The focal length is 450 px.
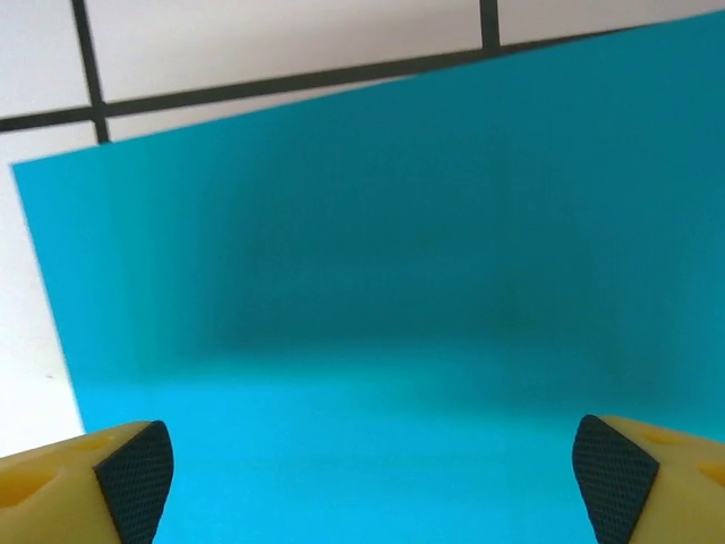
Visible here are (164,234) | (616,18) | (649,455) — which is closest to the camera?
(649,455)

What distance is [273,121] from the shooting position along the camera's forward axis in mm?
111

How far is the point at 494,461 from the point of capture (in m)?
0.120

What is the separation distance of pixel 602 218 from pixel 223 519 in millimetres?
134

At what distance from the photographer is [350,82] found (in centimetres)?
10.7

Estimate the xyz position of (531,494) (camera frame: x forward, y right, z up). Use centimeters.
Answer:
(12.0, 4.6, -5.9)

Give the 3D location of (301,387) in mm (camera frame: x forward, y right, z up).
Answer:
(122, -16, -30)

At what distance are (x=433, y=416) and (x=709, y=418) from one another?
0.069 m

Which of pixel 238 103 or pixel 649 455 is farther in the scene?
pixel 238 103

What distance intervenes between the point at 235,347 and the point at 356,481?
0.166 ft

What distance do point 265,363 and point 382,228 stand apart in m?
0.049

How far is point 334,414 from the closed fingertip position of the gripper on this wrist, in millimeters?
31

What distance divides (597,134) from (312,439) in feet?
0.348

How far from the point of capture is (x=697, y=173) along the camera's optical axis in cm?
10.2

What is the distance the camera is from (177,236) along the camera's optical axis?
0.119m

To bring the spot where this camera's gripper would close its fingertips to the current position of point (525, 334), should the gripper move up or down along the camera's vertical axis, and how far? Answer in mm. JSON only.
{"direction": "up", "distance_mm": 20}

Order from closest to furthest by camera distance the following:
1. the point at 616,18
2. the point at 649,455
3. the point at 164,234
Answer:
the point at 649,455, the point at 616,18, the point at 164,234

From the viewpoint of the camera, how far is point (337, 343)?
0.119 m

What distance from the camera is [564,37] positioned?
100mm

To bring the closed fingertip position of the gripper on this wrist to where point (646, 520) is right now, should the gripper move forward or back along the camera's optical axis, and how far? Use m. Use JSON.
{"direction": "back", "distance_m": 0.022}

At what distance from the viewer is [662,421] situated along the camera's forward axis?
0.112m

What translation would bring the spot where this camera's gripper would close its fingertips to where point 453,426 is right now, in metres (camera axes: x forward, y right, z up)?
(0.026, 0.022, -0.006)

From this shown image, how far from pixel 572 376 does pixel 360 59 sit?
0.094m

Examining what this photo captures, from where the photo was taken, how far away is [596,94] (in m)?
0.101

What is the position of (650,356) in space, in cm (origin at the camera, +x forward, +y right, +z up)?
(11.0, 7.2, -2.0)

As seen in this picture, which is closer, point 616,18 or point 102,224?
point 616,18

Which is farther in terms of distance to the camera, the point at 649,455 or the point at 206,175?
the point at 206,175
